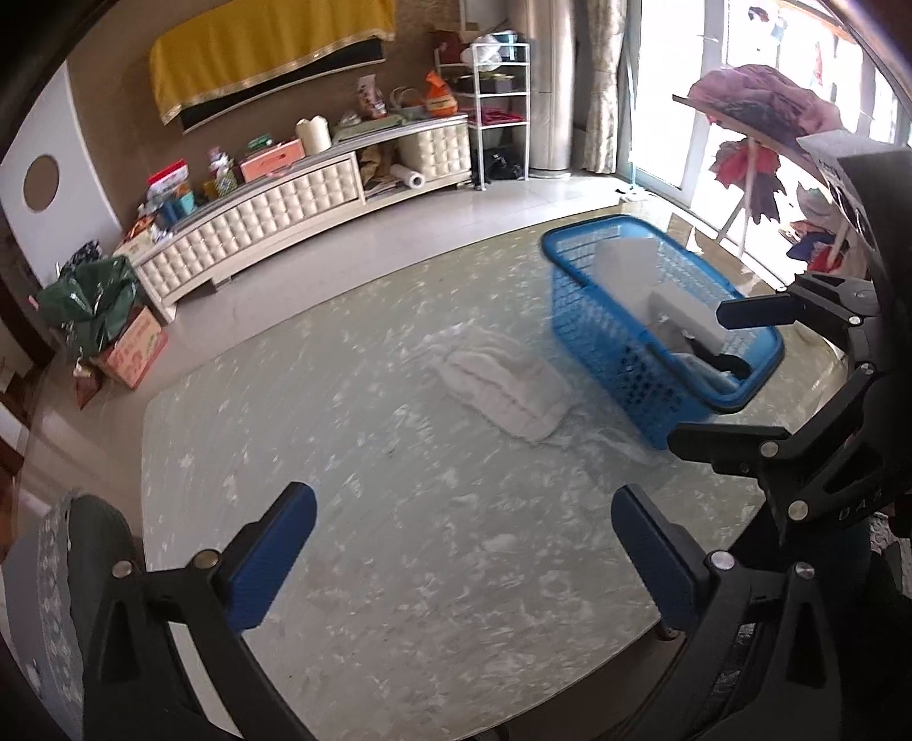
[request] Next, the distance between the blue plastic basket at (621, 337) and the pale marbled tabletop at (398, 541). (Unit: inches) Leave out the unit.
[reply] 10.4
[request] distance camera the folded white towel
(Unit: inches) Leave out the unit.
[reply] 13.8
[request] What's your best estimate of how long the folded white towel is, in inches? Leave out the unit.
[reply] 5.5
